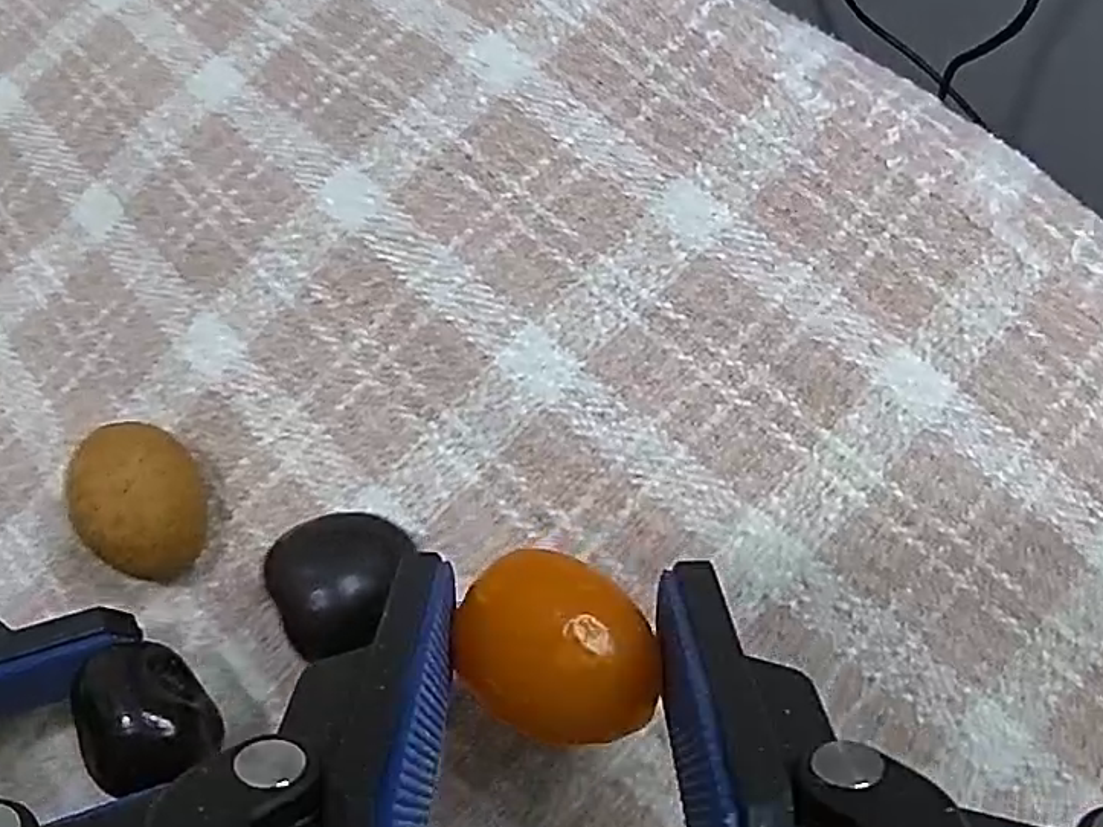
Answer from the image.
The true width of the small orange fruit is 3.0cm.
